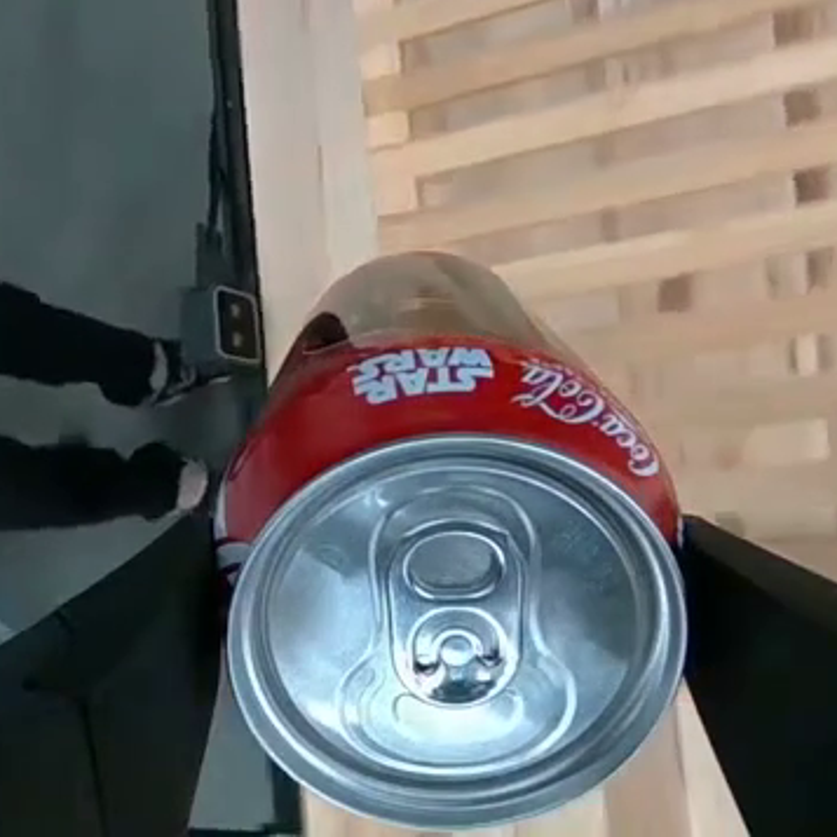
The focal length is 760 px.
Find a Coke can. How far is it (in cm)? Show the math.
Location: (448, 509)
Endpoints: (221, 557), (677, 522)
Span in the image = sqrt((677 - 221)**2 + (557 - 522)**2) = 457 px
Physical span ~ 5.4 cm
Distance from the camera = focal length * physical span / span in the image = 760 * 5.4 / 457 = 9.0 cm
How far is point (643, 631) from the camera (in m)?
0.089
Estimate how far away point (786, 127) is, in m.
0.248
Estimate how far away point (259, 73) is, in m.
0.494
